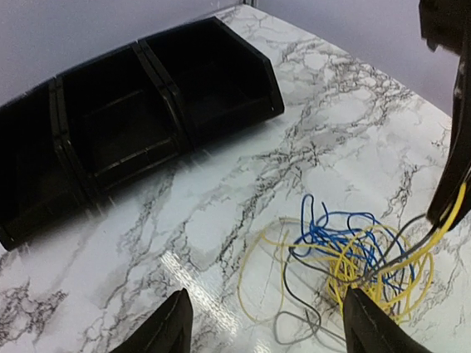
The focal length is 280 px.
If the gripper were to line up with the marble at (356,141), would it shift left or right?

right

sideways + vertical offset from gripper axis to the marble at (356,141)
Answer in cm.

right 11.6; down 3.8

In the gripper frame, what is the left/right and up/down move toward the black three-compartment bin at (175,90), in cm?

left 9.2; up 3.8

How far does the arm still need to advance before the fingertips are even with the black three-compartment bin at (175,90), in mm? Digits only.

208

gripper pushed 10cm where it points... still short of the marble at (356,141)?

yes

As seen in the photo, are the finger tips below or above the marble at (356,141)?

below

